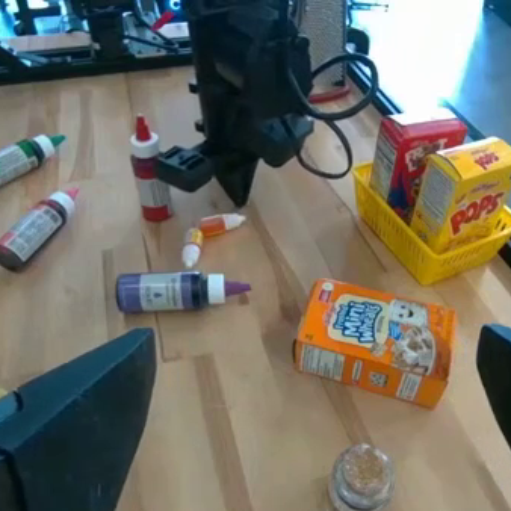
After a quarter turn to the right, which edge would the green-capped bottle located at 17,159 be closer to, the bottom or top? -> top
Measuring in pixels up from the bottom edge of the photo, is the purple bottle located at 177,291 at a greater height than the green-capped bottle located at 17,159? -> no
A lid slides in horizontally and hides the purple bottle located at 177,291 only after hiding the green-capped bottle located at 17,159. From which side of the image does it enter: right or left? -> left
Which half of the photo should I crop off to remove the purple bottle located at 177,291, right or left? -> left
